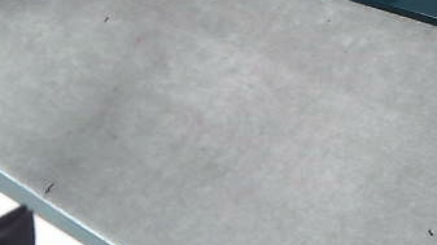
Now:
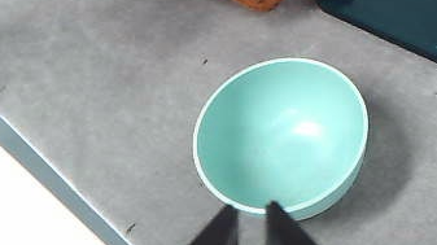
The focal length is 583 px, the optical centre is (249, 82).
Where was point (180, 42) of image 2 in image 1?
[79, 3]
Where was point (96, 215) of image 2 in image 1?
[12, 182]
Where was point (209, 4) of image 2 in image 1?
out of view
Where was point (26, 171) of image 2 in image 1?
out of view
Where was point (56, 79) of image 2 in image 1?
out of view
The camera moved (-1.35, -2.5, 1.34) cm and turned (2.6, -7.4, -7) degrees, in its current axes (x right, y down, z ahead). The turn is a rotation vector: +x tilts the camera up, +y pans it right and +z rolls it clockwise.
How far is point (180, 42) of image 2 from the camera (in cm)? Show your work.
Match in image 1: (79, 3)
Lens distortion: small
With the camera's turn undone = (79, 3) rotated by (-2.6, 7.4, 7) degrees = (168, 17)
Shift in y = 17 - 42 = -25 px
Pixels from centre = 17 - 82 = -65 px
Depth = (focal length × move down - pixels from centre × move ahead) / shift = (583 × (-2.5) - (-65) × 1.34) / (-25) = (-1457.5 - (-87.1)) / (-25) = -1370.4 / (-25) = 54.8 cm
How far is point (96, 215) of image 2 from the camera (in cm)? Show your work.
Match in image 1: (12, 182)
Lens distortion: small
With the camera's turn undone = (12, 182) rotated by (-2.6, 7.4, 7) degrees = (83, 180)
Shift in y = 180 - 215 = -35 px
Pixels from centre = 180 - 82 = 98 px
Depth = (focal length × move down - pixels from centre × move ahead) / shift = (583 × (-2.5) - 98 × 1.34) / (-35) = (-1457.5 - 131.32) / (-35) = -1588.82 / (-35) = 45.4 cm
